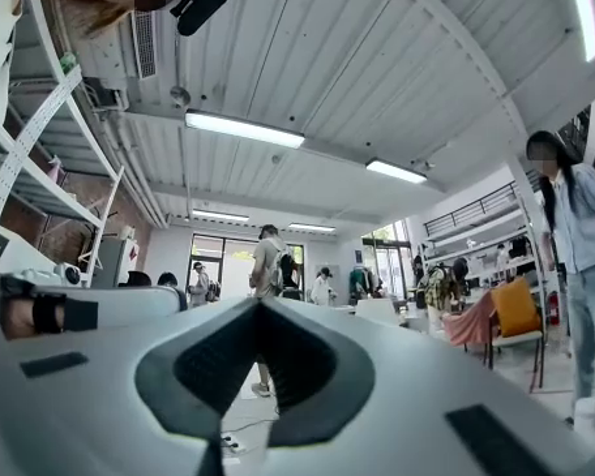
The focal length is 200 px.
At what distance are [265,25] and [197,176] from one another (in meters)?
2.665

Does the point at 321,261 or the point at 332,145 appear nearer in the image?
the point at 332,145

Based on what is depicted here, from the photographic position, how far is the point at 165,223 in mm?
4196

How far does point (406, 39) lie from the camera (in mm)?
1147

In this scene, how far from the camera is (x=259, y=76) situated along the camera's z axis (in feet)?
4.805

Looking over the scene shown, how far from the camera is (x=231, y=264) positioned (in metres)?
5.643

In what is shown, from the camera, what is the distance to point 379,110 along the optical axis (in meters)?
1.974

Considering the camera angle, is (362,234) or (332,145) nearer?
(332,145)

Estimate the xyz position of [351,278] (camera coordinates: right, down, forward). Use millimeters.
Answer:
(1784, 1343, 6630)

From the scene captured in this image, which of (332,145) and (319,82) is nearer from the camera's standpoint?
(319,82)

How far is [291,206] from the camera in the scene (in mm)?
4352

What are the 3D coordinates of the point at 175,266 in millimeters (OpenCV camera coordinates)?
(-3261, 897, 4767)

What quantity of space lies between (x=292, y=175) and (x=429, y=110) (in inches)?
87.42

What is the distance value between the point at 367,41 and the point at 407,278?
27.215 ft

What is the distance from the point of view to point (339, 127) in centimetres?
222.5

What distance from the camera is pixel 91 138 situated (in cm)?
75.0

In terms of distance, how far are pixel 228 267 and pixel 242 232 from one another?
1134 millimetres

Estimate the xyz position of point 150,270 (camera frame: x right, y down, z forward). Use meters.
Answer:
(-3.817, 1.027, 4.391)

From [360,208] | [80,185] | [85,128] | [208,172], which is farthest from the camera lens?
[360,208]

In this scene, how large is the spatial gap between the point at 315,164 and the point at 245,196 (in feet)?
5.448

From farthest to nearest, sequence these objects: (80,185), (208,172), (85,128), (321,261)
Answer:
(321,261) > (208,172) > (80,185) > (85,128)

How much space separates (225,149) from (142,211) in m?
2.743

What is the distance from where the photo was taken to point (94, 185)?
172.2 centimetres
